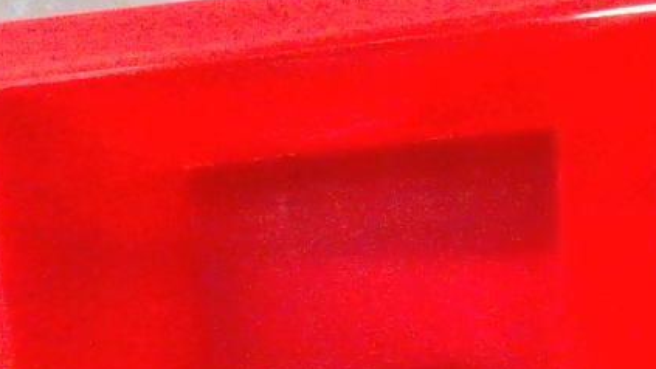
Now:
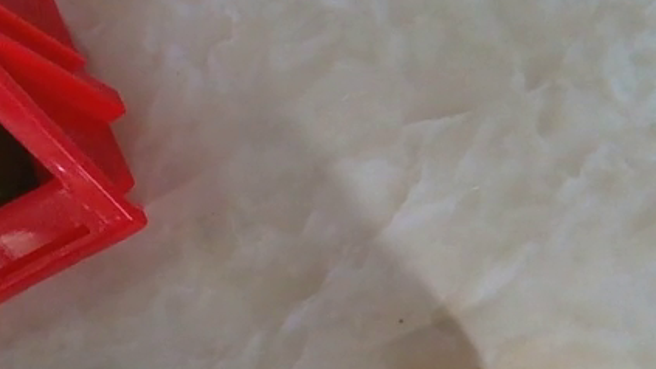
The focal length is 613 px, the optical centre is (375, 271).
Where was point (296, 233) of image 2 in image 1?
out of view
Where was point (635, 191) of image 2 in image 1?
out of view
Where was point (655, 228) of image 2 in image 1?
out of view
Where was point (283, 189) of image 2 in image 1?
out of view
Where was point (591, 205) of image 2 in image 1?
out of view
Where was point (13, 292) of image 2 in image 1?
out of view
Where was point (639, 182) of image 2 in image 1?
out of view
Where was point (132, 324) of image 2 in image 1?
out of view
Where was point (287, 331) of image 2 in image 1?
out of view
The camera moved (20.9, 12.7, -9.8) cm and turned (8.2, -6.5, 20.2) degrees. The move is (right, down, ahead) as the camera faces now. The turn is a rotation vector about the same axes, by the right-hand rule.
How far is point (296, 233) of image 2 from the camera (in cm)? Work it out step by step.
Same point in image 1: out of view, so can't triangulate
Depth ~ 22.3 cm
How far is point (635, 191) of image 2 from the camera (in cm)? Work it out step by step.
Same point in image 1: out of view, so can't triangulate
Depth ~ 20.1 cm
